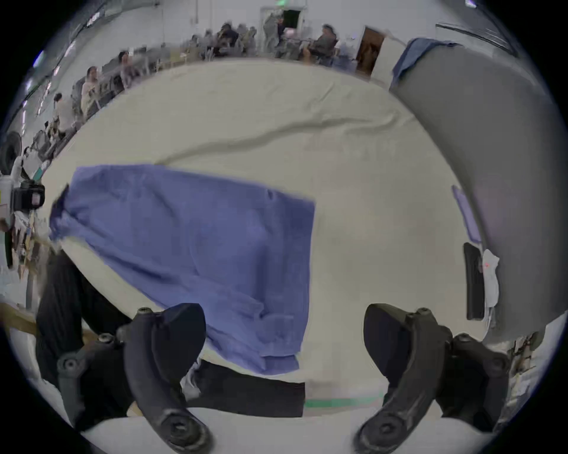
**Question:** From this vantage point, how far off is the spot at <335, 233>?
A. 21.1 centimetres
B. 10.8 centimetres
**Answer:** A. 21.1 centimetres

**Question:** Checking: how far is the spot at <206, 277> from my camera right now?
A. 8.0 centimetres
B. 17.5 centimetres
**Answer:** B. 17.5 centimetres

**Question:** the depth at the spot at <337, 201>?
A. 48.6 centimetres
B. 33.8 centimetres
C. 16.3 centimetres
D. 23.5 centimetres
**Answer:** D. 23.5 centimetres

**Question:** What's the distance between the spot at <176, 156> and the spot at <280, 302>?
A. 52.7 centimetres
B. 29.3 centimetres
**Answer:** B. 29.3 centimetres

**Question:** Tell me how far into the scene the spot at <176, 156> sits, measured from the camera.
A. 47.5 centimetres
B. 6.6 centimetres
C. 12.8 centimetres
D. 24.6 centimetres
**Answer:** D. 24.6 centimetres

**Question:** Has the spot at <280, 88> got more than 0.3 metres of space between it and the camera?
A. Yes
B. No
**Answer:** A. Yes

